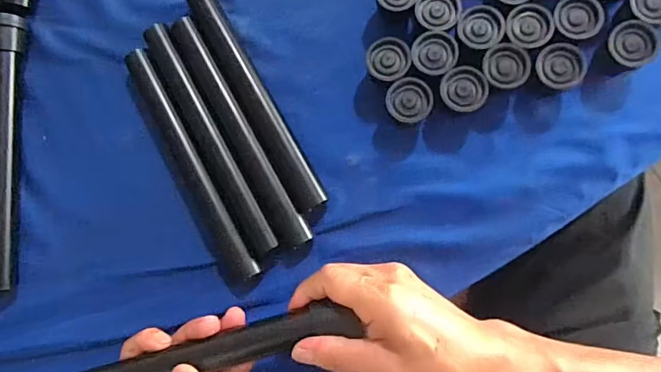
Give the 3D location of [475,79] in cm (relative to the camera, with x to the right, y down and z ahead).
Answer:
(11.1, -8.3, 36.7)

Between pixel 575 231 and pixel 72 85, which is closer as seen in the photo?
pixel 72 85

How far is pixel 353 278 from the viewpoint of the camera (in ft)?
1.023

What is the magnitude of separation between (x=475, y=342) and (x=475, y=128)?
0.171 metres

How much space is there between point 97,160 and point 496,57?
35.4 centimetres

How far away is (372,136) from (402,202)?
0.201 feet

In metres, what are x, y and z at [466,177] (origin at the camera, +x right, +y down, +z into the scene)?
(0.110, -0.007, 0.391)

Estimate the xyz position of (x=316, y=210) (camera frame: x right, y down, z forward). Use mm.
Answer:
(-12, 20, 400)

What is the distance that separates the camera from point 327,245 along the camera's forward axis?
0.393 meters

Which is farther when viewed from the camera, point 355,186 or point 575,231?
point 575,231

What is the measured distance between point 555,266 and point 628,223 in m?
0.077

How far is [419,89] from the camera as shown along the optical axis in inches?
14.58

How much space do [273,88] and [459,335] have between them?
242 mm

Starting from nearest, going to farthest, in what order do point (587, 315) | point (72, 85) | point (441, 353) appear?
point (441, 353), point (72, 85), point (587, 315)

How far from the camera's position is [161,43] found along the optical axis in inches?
15.85

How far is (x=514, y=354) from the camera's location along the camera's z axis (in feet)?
1.023

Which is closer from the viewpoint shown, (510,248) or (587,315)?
(510,248)

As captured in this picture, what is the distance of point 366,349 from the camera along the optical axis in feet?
1.016

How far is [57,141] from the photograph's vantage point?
415 mm

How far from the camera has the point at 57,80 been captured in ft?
1.365

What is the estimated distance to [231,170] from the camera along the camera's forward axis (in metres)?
0.388

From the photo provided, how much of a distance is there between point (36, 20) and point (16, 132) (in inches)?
4.24

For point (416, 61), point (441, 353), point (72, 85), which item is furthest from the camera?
point (72, 85)
